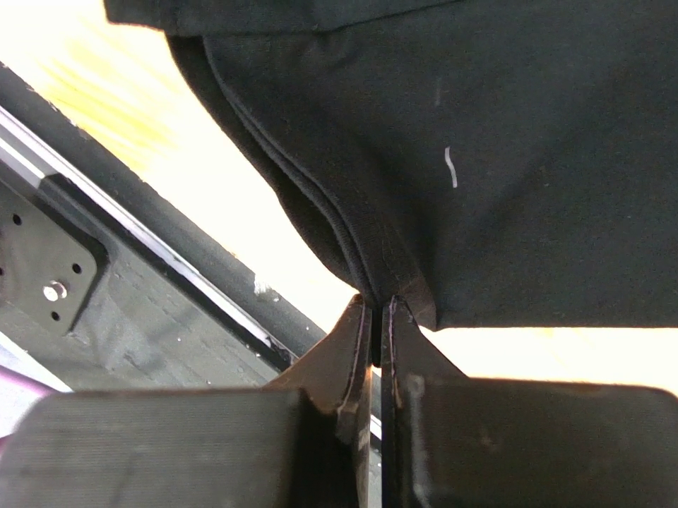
I'm trying to figure out if the point at x=290, y=404 or the point at x=23, y=155 is closer to the camera. Which?
The point at x=290, y=404

distance the point at x=290, y=404 and the point at x=75, y=258
Roughly is fine.
251 millimetres

camera to the point at x=75, y=258 distance pls
Roughly is fine.
250 millimetres

What's the spatial distance between the point at x=366, y=384 and the point at x=23, y=155? Roughly is fine.
252 millimetres

Not the pixel distance, the real one: how far is the point at x=350, y=219 from the point at x=436, y=480? Roughly is fine.
134 millimetres

